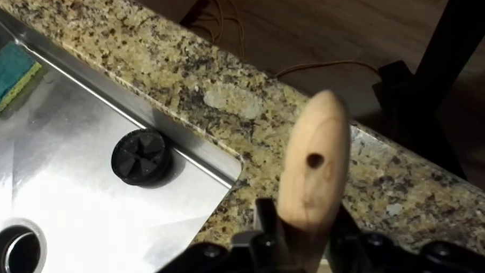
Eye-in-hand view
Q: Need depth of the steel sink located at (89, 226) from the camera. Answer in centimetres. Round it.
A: 56 cm
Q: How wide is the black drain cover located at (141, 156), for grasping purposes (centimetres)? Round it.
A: 9 cm
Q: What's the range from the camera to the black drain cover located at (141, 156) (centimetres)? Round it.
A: 55 cm
